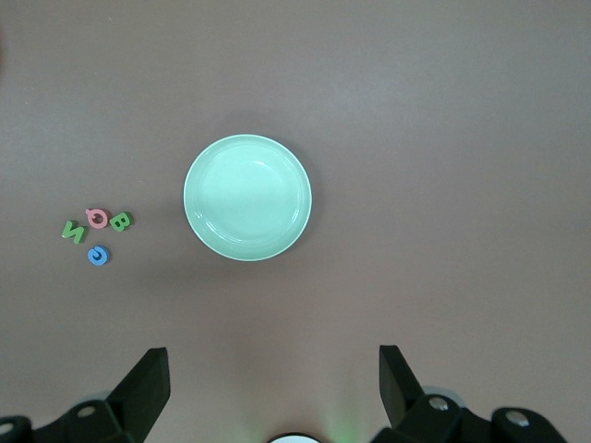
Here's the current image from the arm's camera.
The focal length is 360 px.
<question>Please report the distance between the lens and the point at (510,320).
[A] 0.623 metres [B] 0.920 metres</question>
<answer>A</answer>
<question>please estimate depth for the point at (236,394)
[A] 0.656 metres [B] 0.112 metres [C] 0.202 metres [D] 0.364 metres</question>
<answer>A</answer>
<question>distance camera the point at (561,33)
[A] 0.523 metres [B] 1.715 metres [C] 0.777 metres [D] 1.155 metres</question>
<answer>A</answer>
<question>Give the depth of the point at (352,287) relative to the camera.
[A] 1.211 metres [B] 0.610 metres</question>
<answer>B</answer>
